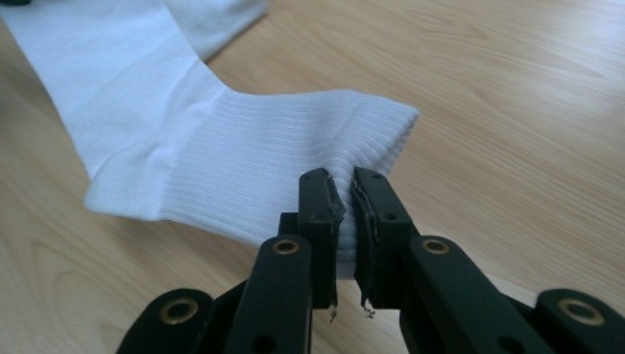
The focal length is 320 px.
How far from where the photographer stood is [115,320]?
0.158 m

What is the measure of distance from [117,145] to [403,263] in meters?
0.162

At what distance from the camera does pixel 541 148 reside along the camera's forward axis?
0.584ft

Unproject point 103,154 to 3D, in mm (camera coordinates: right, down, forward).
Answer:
(-110, -12, 168)

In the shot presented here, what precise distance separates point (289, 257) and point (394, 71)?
7.27 inches

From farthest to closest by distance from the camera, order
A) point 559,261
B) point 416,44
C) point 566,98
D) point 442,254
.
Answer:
point 416,44, point 566,98, point 559,261, point 442,254

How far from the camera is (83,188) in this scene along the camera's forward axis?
0.199m

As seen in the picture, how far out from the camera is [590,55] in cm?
20.5

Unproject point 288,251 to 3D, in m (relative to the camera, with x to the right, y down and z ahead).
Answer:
(-0.005, 0.016, 0.068)

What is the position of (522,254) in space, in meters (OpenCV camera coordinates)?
(0.101, 0.037, 0.153)

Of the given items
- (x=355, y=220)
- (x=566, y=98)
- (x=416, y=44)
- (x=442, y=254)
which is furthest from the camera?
(x=416, y=44)

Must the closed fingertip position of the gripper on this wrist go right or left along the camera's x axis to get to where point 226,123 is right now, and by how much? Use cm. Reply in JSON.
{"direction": "left", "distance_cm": 5.3}

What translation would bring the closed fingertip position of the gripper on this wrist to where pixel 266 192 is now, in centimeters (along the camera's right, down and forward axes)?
(-2.5, -0.1, 0.4)

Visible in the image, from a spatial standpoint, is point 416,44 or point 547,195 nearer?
point 547,195

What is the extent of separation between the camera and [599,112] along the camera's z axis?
18.5 cm

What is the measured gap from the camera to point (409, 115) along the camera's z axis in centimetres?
10.9

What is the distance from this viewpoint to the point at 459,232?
0.161 m

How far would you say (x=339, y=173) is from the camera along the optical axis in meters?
0.098

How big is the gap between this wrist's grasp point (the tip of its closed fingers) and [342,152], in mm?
18

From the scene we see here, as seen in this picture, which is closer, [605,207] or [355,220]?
[355,220]

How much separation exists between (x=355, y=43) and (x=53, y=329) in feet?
0.815

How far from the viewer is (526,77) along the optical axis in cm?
20.2

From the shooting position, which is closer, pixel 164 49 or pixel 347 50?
pixel 164 49

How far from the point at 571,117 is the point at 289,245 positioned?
20.0 centimetres

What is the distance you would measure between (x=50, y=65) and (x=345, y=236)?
20.1 centimetres

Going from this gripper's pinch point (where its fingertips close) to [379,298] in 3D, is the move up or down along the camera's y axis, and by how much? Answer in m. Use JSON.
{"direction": "down", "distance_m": 0.023}
